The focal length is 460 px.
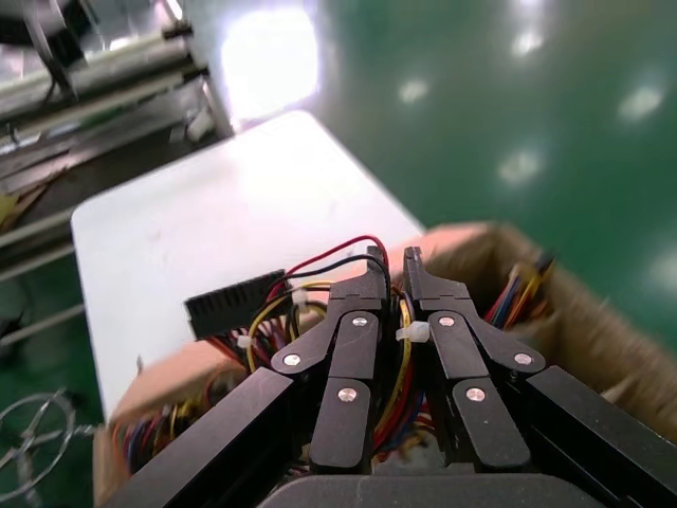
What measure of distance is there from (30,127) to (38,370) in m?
0.905

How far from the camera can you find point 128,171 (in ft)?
5.472

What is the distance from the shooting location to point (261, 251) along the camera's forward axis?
867mm

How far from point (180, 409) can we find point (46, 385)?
157.8cm

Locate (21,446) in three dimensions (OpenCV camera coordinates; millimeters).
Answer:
(-918, 558, 1374)

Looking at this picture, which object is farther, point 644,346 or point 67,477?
point 67,477

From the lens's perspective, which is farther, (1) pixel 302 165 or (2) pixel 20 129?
(2) pixel 20 129

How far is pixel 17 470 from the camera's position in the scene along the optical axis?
144.7cm

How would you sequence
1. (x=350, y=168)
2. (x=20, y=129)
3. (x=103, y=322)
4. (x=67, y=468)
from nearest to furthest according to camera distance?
(x=103, y=322) < (x=350, y=168) < (x=20, y=129) < (x=67, y=468)

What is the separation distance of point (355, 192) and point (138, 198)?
0.492 m

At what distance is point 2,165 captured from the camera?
1818 millimetres

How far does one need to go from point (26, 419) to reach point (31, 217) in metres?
0.662

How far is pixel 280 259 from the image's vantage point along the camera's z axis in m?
0.844

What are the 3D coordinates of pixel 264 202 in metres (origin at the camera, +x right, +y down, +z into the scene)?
(-0.149, -0.105, 0.956)

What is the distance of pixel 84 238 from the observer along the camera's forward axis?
0.983 m

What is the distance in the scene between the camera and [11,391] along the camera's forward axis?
166.3 cm

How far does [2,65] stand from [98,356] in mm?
1063

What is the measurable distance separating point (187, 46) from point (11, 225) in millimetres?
850

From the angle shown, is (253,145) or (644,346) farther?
(253,145)

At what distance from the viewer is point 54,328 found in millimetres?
1794

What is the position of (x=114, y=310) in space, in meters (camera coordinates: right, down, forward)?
(-0.397, 0.101, 0.841)

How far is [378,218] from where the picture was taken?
864 mm

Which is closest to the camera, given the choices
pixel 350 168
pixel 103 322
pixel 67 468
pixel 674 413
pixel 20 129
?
pixel 674 413
